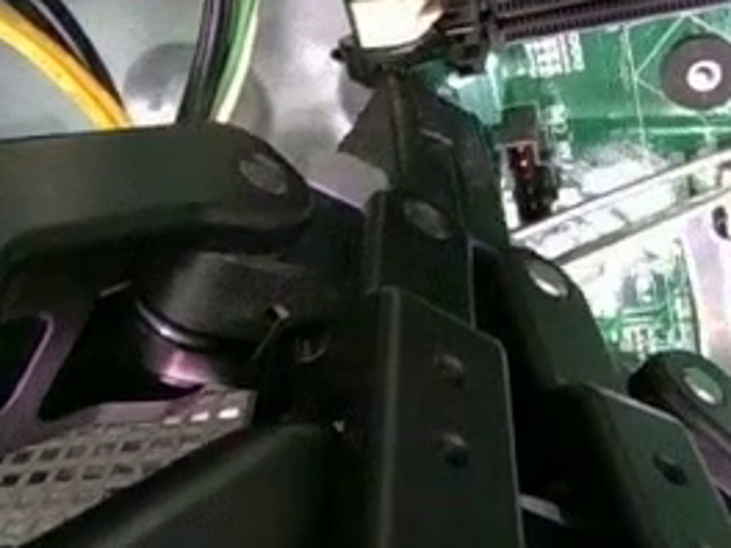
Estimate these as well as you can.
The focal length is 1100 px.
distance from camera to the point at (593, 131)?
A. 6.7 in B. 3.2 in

A

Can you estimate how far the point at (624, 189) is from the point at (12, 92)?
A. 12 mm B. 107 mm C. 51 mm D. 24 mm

B

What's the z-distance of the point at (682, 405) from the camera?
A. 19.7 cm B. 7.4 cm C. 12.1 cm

C

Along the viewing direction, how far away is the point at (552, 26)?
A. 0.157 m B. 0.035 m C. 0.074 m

A

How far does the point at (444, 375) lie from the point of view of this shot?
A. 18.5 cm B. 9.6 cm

B

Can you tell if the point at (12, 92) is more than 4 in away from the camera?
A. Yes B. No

A

